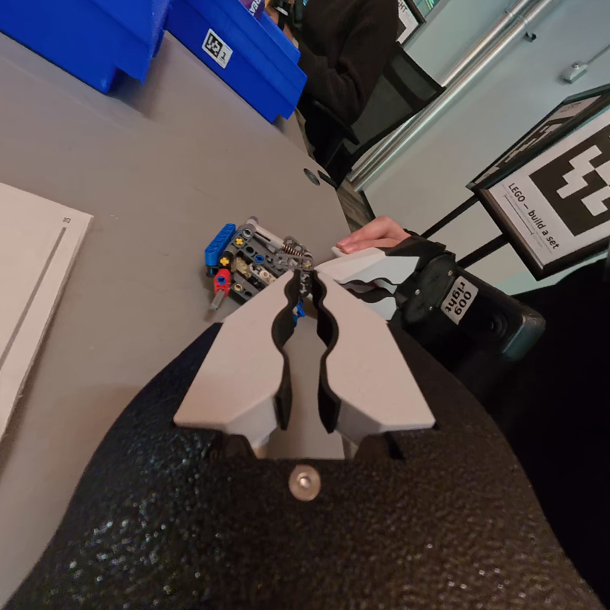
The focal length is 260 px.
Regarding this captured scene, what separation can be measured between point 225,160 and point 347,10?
0.908 metres

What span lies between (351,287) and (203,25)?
0.489 metres

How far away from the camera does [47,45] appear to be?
0.565 ft

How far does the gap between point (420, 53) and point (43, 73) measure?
4.112 m

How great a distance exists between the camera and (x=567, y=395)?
24.1 cm

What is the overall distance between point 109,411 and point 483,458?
5.11 inches

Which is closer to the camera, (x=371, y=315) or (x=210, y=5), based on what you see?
(x=371, y=315)

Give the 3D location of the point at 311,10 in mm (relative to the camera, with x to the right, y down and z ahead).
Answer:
(22, -957, 841)

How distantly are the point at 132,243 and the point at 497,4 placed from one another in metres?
4.480

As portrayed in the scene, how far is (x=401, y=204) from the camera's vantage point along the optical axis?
10.560 ft

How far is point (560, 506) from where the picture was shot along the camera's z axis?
19.9cm

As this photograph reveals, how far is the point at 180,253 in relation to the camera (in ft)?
0.565

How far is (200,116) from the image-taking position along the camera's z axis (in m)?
0.281

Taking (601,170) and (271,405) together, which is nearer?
(271,405)

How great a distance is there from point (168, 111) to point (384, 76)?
1168 mm

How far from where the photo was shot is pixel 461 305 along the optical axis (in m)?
0.246

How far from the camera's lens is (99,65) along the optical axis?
0.601 ft

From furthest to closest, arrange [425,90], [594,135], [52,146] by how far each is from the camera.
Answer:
[425,90]
[594,135]
[52,146]

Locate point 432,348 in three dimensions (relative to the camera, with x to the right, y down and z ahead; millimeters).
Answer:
(167, 56, 344)

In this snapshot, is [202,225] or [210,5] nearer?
[202,225]

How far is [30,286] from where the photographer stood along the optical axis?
10.8 centimetres

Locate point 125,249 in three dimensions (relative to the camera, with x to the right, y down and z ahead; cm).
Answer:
(-10.1, -3.2, 14.9)

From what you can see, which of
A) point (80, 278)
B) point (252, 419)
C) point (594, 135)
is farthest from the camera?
point (594, 135)
